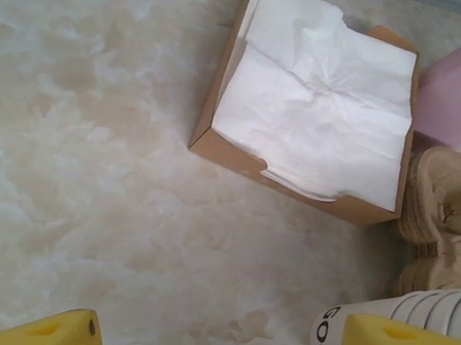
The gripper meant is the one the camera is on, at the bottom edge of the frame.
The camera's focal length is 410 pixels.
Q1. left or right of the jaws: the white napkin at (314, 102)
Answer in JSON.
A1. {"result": "right"}

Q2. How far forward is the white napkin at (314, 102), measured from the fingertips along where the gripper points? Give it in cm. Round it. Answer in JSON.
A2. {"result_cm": 33}

